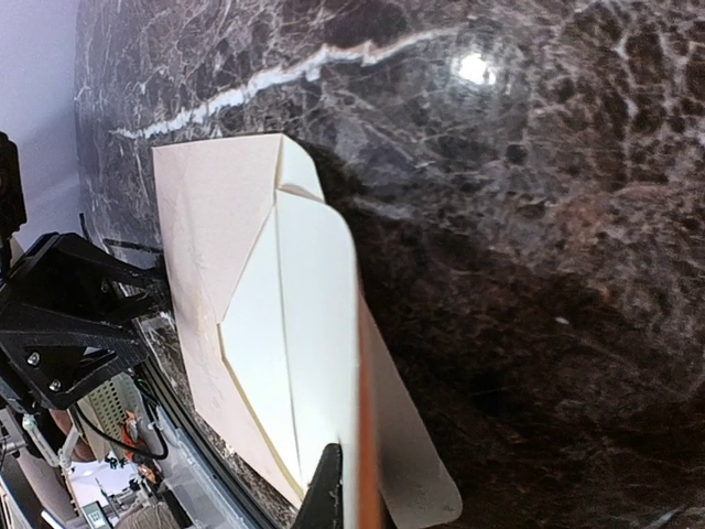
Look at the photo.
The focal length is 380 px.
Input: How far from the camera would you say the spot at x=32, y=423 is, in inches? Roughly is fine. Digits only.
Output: 36
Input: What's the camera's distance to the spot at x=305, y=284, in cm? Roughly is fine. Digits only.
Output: 10
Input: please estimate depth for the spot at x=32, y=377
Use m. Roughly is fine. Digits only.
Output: 0.14
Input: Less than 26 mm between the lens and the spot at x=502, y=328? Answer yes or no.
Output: No
